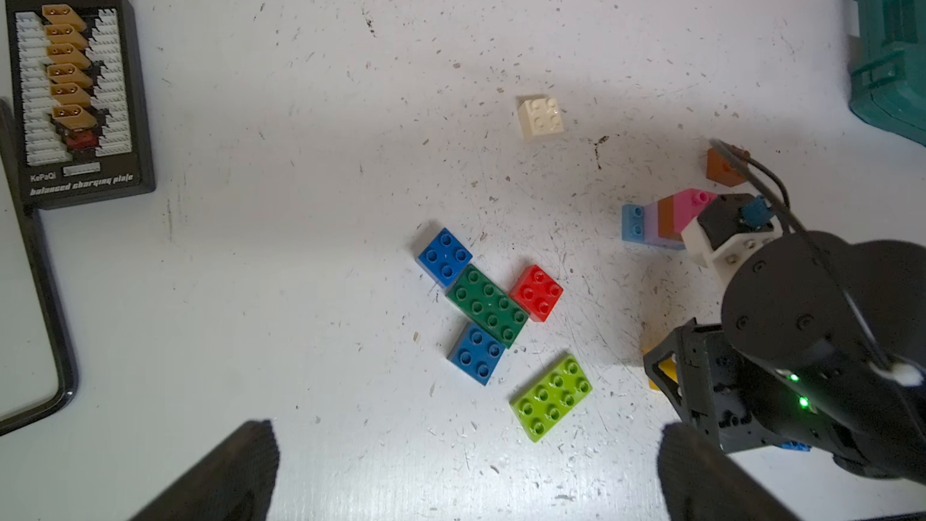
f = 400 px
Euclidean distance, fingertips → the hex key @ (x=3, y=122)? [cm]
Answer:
About 37.7 centimetres straight-line.
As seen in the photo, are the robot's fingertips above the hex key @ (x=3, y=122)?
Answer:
No.
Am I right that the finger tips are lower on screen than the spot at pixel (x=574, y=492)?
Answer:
No.
